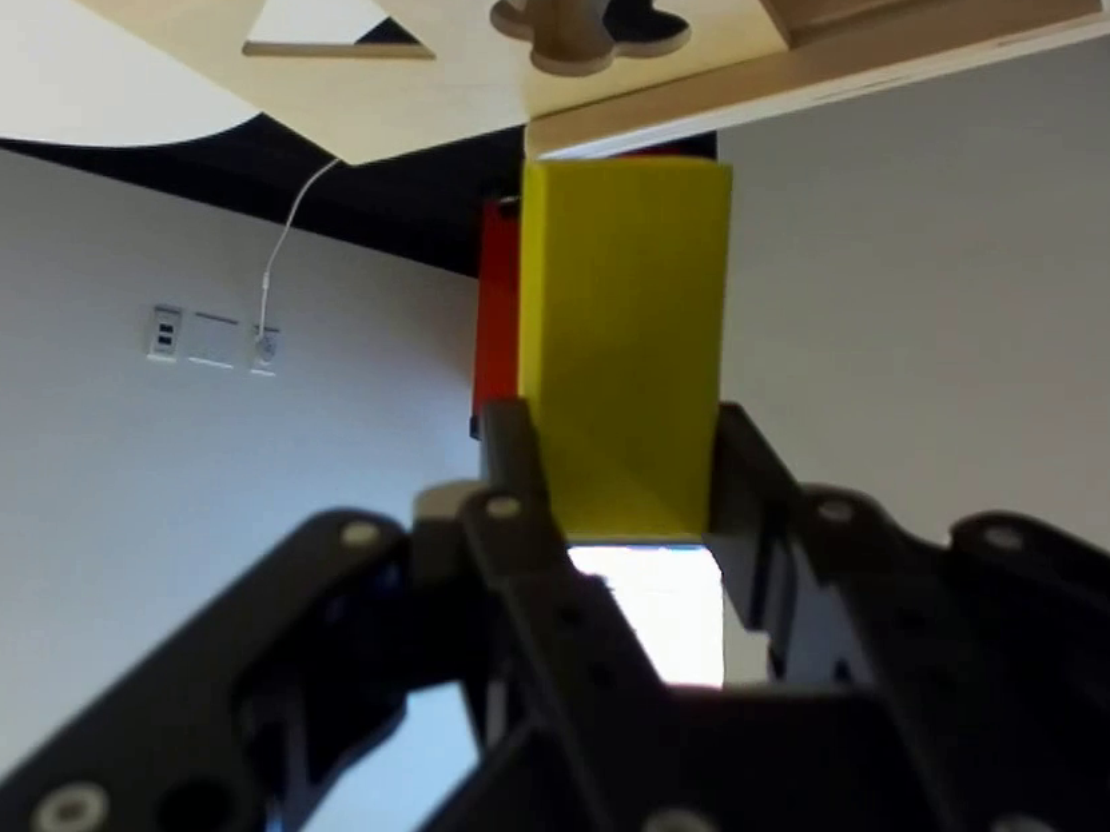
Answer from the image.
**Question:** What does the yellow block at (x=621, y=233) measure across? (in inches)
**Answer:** Just about 1.3 inches.

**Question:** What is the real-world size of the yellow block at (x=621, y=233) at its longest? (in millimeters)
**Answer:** Approximately 62 millimeters.

